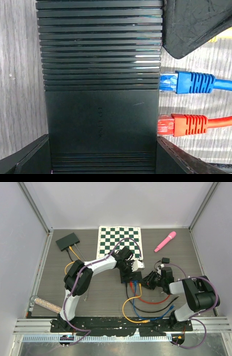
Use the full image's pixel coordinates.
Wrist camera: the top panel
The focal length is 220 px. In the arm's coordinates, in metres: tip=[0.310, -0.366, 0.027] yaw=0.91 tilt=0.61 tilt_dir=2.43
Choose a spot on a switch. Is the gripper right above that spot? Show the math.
Switch: at (101, 65)
Spot straight below the gripper: (101, 139)
Gap right in the image ≈ 0.000 m
Gap up in the image ≈ 0.049 m
Image right, in the arm's axes = (cos(yaw), sin(yaw)) = (cos(0.91), sin(0.91)) = (0.614, 0.790)
Image up, in the arm's axes = (-sin(yaw), cos(yaw)) = (-0.790, 0.614)
Move = gap right × image right + gap up × image up = 0.000 × (0.614, 0.790) + 0.049 × (-0.790, 0.614) = (-0.039, 0.030) m
Goal = tip + move = (0.310, -0.366) + (-0.039, 0.030) = (0.271, -0.336) m
Distance to move = √((-0.039)² + 0.030²) = 0.049 m
Lined up (within 0.02 m)? 0.049 ≥ 0.02, so no
